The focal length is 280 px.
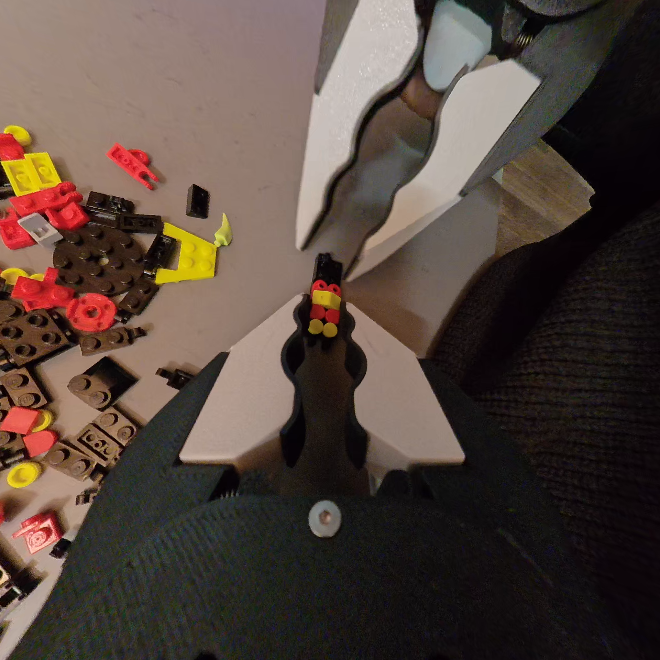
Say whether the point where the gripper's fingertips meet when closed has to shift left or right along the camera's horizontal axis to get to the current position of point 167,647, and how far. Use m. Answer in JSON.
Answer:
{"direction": "left", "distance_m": 0.022}

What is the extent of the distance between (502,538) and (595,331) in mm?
116

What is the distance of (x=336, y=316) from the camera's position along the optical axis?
0.150 m

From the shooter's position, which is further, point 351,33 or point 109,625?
point 351,33

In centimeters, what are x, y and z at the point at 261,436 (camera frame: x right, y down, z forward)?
(-1.7, 2.6, 6.9)

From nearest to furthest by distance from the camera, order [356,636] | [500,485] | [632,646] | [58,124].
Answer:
1. [356,636]
2. [500,485]
3. [632,646]
4. [58,124]

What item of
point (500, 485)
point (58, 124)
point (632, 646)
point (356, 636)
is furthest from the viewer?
point (58, 124)

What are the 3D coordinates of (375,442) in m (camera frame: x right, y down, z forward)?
(0.011, 0.028, 0.068)

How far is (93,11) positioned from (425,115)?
0.183 meters

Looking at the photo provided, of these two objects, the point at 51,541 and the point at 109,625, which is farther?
the point at 51,541

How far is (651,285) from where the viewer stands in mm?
121

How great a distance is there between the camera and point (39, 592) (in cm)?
9.4

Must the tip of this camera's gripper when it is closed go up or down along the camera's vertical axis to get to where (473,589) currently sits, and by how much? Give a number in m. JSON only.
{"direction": "down", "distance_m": 0.054}

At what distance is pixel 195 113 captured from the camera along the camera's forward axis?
0.155 meters

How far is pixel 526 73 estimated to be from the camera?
0.095m

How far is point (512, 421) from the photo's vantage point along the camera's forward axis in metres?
0.118

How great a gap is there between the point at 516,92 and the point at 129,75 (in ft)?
0.606

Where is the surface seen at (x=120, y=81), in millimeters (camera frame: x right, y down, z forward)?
(-108, -129, 143)

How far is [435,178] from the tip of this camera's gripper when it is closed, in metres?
0.075

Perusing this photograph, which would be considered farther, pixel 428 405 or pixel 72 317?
pixel 72 317

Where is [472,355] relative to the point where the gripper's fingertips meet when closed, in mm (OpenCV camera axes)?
(80, 29, 2)

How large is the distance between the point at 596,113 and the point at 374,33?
0.684ft

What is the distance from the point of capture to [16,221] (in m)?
0.111

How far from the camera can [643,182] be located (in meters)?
0.211

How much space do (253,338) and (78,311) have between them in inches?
2.97

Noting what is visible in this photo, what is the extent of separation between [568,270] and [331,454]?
0.606 feet

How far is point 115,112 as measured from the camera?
0.455 feet
